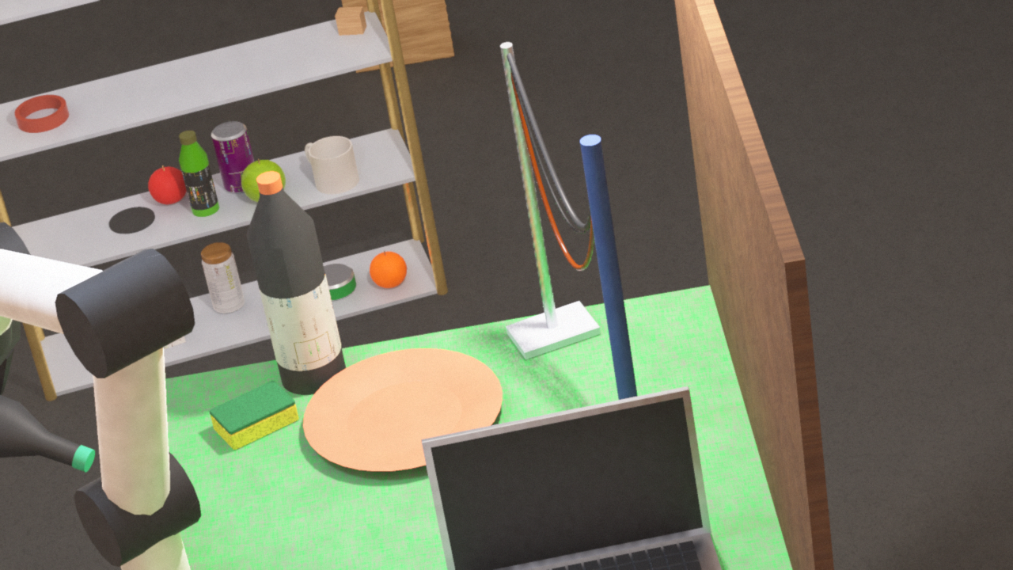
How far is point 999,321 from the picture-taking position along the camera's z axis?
14.506 ft

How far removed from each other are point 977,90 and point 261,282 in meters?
2.29

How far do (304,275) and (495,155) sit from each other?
6.482 ft

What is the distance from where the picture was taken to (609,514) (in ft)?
9.54

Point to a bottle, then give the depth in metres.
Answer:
(294, 290), 3.208 metres

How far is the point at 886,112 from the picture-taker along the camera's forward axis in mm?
5064

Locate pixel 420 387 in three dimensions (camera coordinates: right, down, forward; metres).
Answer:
(-0.112, 0.134, 3.270)

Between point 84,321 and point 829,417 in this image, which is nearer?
point 84,321

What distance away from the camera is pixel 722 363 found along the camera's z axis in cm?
322.4

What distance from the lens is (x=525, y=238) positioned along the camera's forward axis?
487.0cm

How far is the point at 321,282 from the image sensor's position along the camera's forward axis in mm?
3233

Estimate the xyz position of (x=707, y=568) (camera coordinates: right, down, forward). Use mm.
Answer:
(231, 326, 2881)

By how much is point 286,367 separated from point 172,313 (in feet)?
2.44

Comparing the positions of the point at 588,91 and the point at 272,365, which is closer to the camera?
the point at 272,365

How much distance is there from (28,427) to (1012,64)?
265.6 cm

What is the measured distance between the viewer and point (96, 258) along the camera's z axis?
4536 mm

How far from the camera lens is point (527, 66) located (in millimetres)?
5440

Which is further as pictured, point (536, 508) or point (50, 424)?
point (50, 424)
